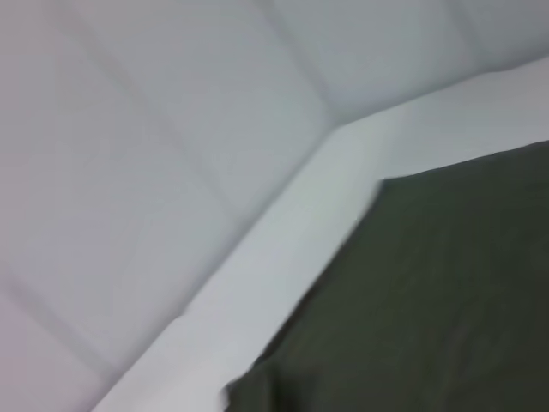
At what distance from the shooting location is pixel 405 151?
0.902m

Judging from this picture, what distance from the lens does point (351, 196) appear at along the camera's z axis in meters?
0.891

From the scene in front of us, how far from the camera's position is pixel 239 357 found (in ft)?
2.266

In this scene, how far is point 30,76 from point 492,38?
30.33 inches

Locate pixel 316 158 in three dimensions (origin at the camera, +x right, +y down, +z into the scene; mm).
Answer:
(85, -111, 1173)

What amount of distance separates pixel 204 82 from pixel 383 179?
413 millimetres

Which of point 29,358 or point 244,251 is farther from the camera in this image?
point 244,251

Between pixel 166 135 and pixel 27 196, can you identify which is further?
pixel 166 135

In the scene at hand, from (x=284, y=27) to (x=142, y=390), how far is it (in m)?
0.795

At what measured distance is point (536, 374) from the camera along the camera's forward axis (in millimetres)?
403

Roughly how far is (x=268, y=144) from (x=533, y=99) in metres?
0.530

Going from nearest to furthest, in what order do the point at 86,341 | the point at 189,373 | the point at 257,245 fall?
the point at 189,373 < the point at 86,341 < the point at 257,245

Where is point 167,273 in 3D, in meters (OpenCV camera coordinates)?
(-0.204, 0.120, 0.951)

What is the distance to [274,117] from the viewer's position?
44.83 inches

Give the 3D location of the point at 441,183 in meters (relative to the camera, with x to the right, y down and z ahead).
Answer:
(0.228, -0.034, 0.735)

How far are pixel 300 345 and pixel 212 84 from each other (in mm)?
605

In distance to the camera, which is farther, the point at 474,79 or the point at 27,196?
the point at 474,79

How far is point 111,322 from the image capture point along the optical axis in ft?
2.886

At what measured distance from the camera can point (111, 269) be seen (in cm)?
88.5

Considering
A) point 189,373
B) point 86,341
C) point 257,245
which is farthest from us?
point 257,245

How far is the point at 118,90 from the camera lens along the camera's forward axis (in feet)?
3.000

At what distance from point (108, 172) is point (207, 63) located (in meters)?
0.306

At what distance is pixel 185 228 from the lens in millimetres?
981
